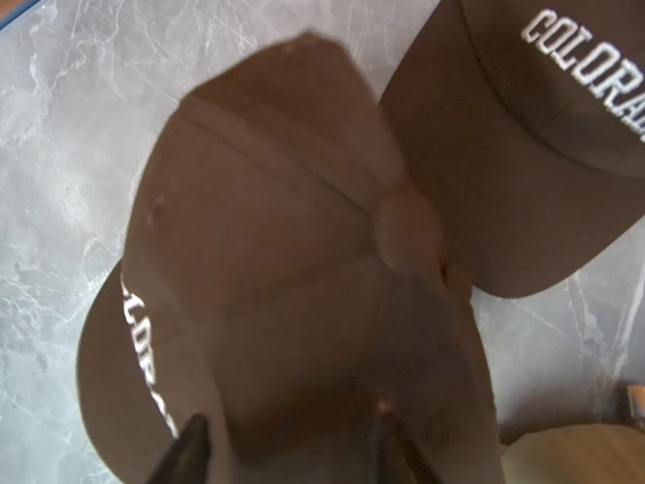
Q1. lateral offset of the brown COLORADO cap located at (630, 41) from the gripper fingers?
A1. 136 mm to the right

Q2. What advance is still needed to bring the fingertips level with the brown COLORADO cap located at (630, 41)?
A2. approximately 104 mm

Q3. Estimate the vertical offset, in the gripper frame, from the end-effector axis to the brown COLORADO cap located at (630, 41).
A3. 79 mm up

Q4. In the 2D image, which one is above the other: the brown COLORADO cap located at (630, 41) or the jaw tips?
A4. the brown COLORADO cap located at (630, 41)

